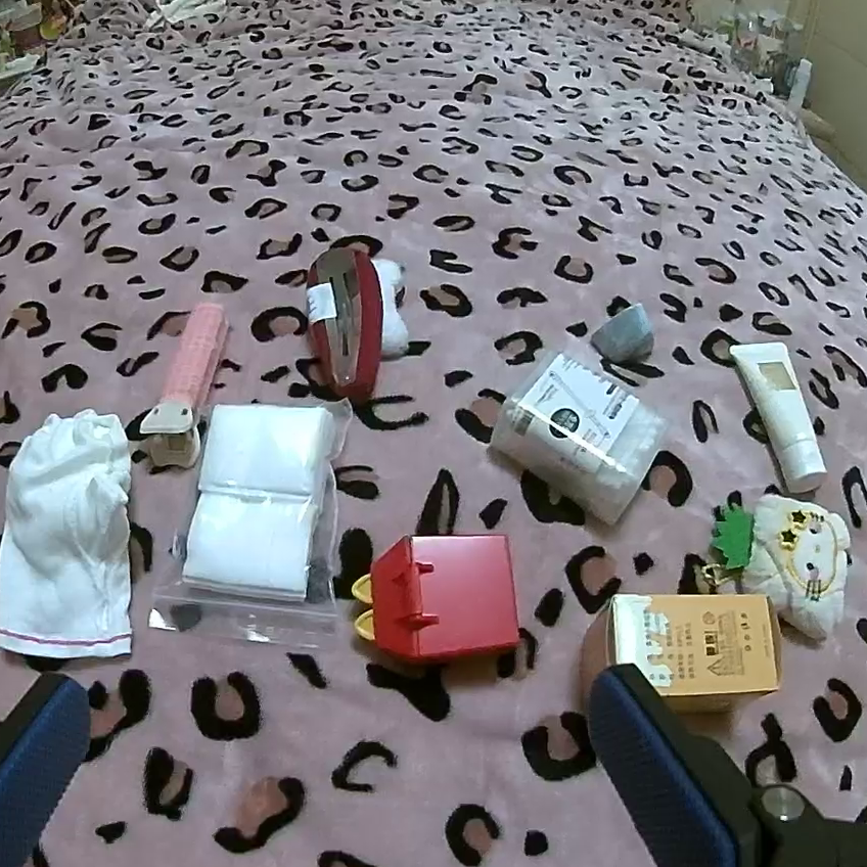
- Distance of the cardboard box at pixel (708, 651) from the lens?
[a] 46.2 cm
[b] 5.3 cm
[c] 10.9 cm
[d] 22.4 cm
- [d] 22.4 cm
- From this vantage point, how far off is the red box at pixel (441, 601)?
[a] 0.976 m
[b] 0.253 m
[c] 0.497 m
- [b] 0.253 m
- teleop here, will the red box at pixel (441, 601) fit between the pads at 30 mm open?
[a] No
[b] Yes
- [a] No
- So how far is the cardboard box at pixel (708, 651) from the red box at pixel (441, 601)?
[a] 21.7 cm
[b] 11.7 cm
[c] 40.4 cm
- [b] 11.7 cm
